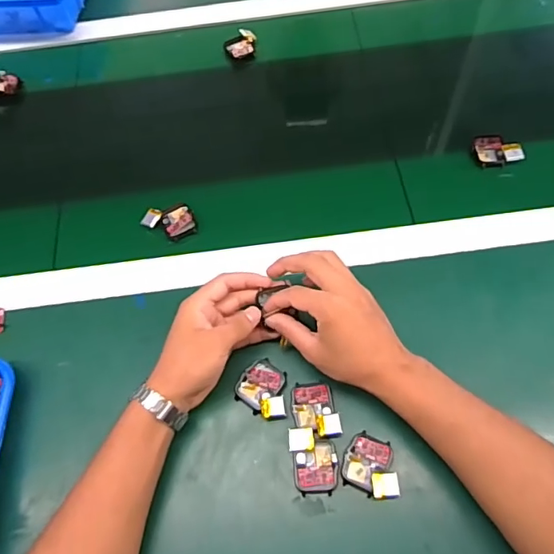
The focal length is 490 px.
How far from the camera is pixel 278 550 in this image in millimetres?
406

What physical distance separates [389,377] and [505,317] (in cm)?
17.3

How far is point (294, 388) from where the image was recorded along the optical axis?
0.46 metres

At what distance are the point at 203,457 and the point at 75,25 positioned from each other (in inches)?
25.53

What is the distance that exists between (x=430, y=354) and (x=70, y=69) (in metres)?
0.62

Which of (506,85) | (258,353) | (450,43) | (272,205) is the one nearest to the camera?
(258,353)

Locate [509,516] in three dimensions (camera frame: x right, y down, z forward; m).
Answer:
(0.172, 0.176, 0.359)

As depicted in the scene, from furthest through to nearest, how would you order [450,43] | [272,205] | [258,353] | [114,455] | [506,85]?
[450,43]
[506,85]
[272,205]
[258,353]
[114,455]

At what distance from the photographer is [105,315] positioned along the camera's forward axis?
0.52m

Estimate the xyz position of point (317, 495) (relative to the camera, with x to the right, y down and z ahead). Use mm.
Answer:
(35, 190, 423)

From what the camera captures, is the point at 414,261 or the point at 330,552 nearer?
the point at 330,552

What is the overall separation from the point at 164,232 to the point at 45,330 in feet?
0.54

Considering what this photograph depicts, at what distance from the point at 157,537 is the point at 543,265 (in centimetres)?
44.8

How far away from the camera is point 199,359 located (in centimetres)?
41.6

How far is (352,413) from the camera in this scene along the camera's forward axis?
446mm

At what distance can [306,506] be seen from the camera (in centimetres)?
42.0

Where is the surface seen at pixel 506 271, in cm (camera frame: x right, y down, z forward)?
(23.9, -0.6, 50.6)

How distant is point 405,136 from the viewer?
1245 millimetres

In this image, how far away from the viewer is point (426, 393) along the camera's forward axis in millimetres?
388

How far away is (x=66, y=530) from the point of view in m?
0.36

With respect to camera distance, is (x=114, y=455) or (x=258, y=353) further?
(x=258, y=353)

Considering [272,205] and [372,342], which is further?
[272,205]

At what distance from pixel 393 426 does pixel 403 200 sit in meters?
0.26
